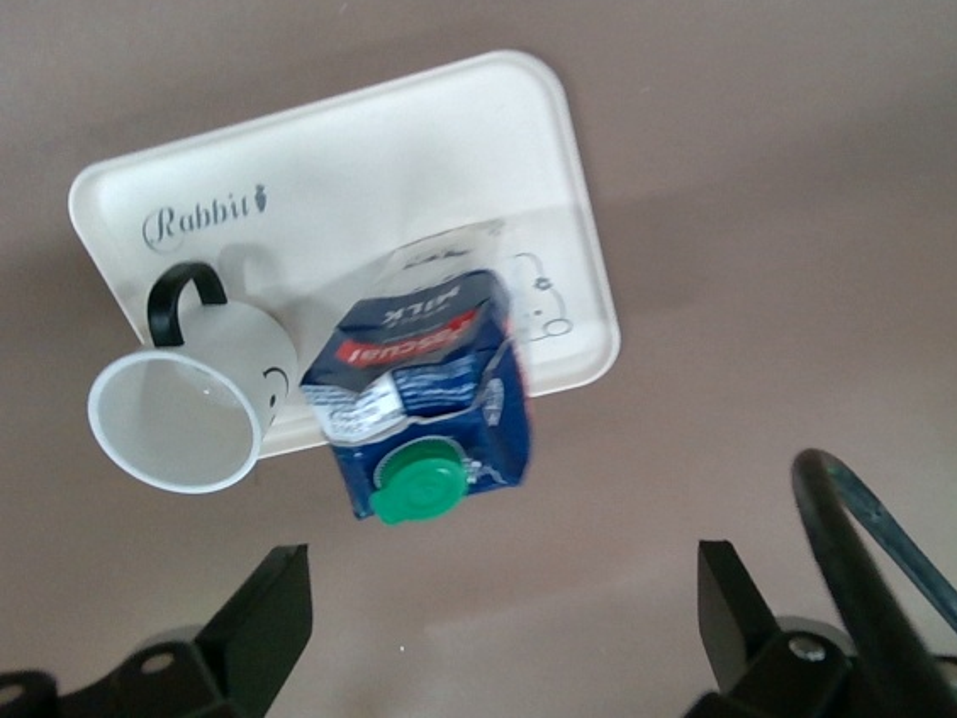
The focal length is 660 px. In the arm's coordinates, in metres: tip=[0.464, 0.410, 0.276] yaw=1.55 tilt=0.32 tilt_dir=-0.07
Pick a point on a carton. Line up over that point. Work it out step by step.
Carton: at (425, 404)
Spot straight below the gripper: (531, 224)
Gap right in the picture ≈ -0.039 m
Gap up in the picture ≈ -0.022 m
Picture right, in the arm's axes = (cos(yaw), sin(yaw)) = (cos(1.55), sin(1.55)) = (0.021, 1.000)
Picture up, in the arm's axes = (-sin(yaw), cos(yaw)) = (-1.000, 0.021)
Move = gap right × picture right + gap up × picture up = -0.039 × (0.021, 1.000) + (-0.022) × (-1.000, 0.021) = (0.021, -0.039) m
Target = tip + move = (0.464, 0.410) + (0.021, -0.039) = (0.485, 0.371) m
Distance to move = √(0.021² + (-0.039)²) = 0.044 m
Already lined up (within 0.02 m)? 0.044 ≥ 0.02, so no
